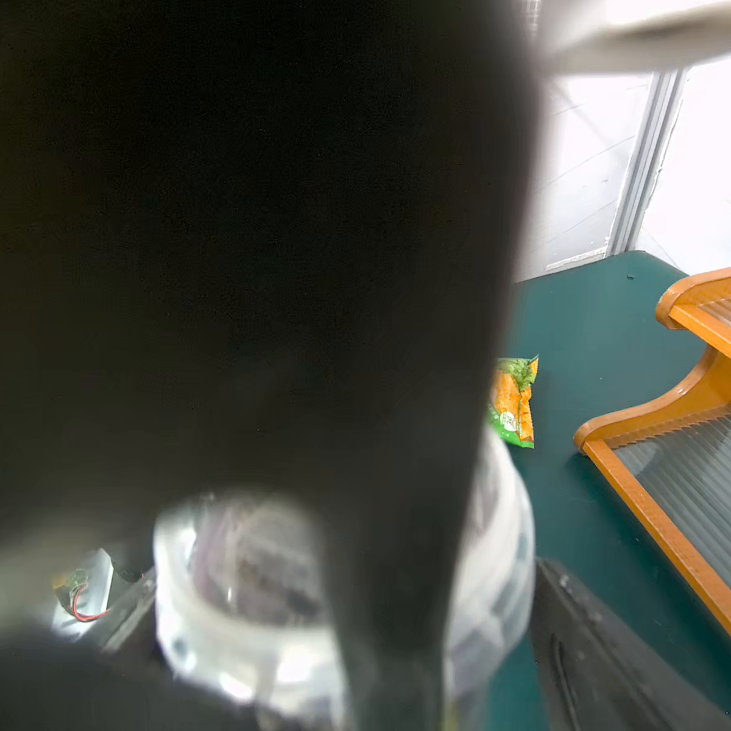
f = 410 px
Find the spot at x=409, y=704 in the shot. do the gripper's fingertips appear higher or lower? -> higher
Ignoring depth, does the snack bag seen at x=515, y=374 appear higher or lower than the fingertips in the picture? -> higher
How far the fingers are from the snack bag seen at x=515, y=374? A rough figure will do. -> roughly 43 centimeters
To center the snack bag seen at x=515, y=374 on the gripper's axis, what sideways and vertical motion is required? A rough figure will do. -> right 19 centimeters, down 14 centimeters
